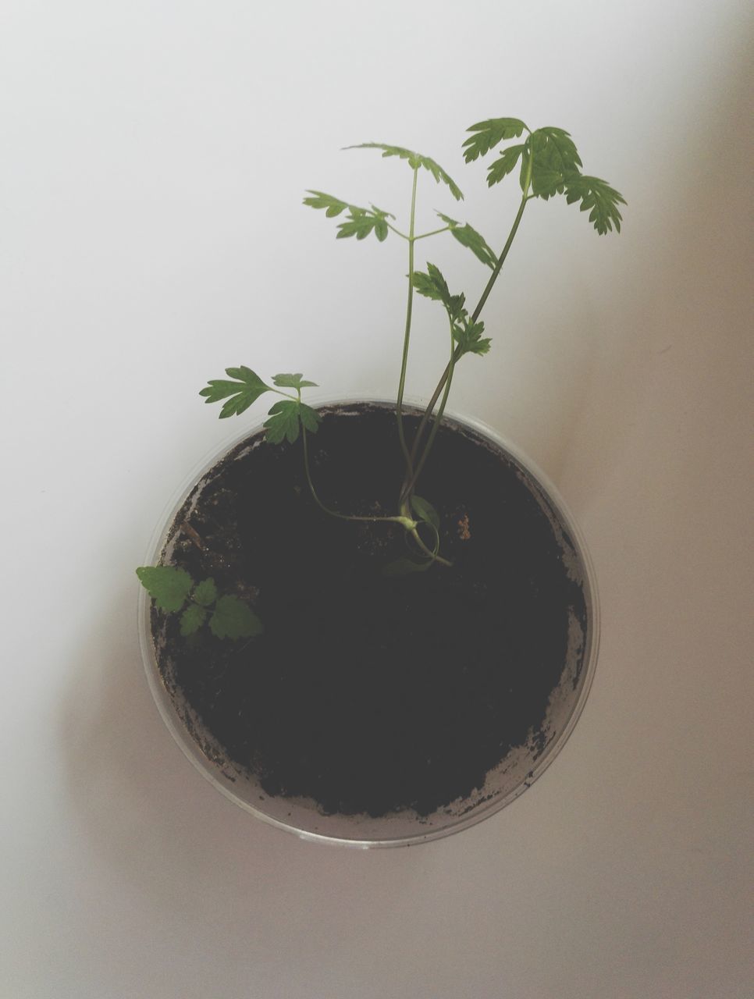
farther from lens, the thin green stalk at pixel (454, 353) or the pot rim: pot rim
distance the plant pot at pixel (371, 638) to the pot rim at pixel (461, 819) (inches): 2
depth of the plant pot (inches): 9
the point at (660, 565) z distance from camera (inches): 10
